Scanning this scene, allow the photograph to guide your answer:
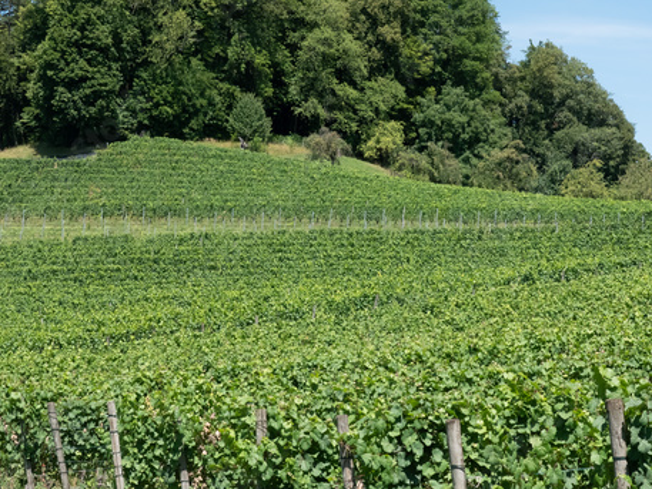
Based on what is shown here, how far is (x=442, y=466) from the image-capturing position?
25.7ft

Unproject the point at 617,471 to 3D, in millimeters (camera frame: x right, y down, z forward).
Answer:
(1639, 1277, 5611)

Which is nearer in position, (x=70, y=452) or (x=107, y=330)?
(x=70, y=452)

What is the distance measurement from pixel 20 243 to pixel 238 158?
2043cm

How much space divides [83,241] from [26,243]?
350 centimetres

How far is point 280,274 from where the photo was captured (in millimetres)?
48291

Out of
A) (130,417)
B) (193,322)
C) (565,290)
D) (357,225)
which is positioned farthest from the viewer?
(357,225)

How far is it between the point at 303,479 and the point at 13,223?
191 ft

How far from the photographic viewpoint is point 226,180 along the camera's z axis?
227 ft

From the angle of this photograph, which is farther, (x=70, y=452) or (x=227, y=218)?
(x=227, y=218)

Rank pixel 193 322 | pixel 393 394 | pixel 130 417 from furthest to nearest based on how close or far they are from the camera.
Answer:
pixel 193 322, pixel 130 417, pixel 393 394

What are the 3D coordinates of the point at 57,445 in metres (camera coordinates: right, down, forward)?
(-3.06, 2.30, 11.77)

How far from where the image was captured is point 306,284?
40955mm

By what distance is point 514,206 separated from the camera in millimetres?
60887

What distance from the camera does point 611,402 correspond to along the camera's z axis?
5.54 m

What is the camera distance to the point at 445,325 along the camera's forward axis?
2552 centimetres

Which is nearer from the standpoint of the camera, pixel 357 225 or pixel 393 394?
pixel 393 394

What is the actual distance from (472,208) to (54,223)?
84.3ft

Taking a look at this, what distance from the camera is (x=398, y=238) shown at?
53743 mm

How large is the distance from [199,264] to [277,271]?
484 cm

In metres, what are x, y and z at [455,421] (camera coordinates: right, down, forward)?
(0.86, 1.17, 6.65)

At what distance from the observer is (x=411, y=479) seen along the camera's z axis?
322 inches

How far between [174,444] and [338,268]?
38188 millimetres
